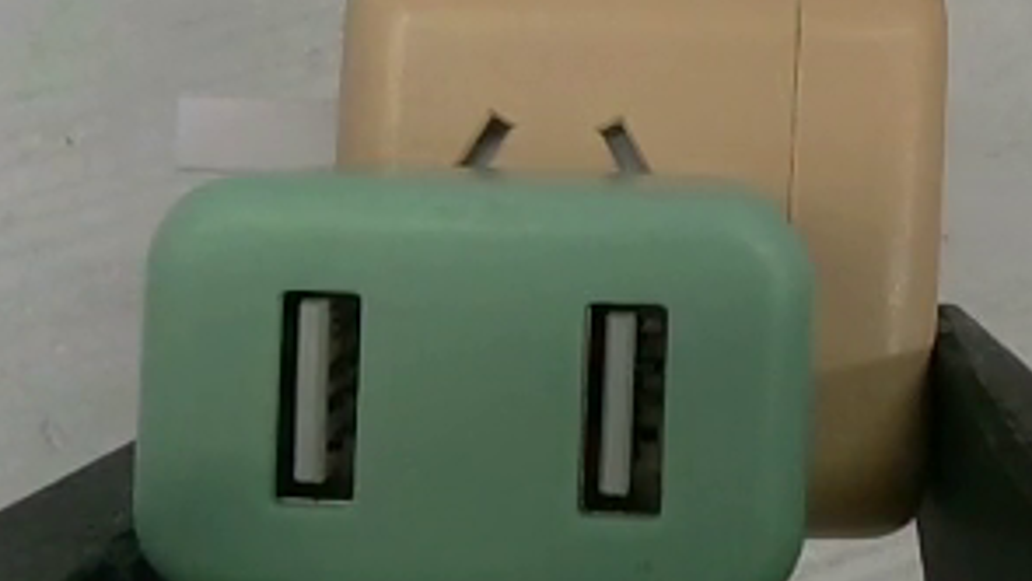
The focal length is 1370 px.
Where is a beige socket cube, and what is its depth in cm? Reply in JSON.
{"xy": [778, 75], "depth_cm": 12.7}
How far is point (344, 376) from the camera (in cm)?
8.3
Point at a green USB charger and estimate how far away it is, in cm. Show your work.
Position in the image: (460, 393)
Opposite edges: (145, 382), (809, 403)
Span in the image = √((809 - 145)² + (403 - 382)²) = 664 px
Actual span ≈ 4.0 cm
Distance = focal length × actual span / span in the image = 1370 × 4.0 / 664 = 8.3 cm
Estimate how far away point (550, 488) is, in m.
0.081
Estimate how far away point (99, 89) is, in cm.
20.9
